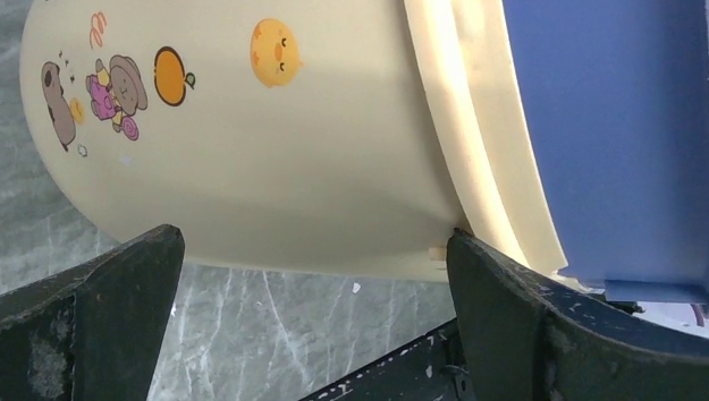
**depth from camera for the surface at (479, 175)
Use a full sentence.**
Along the camera's viewing axis, the surface at (479, 175) is 11.9 cm out.

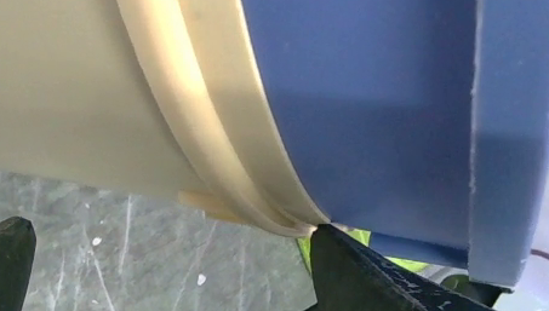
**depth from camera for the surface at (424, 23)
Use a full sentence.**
Along the camera's viewing axis, the surface at (424, 23) is 8.3 cm out.

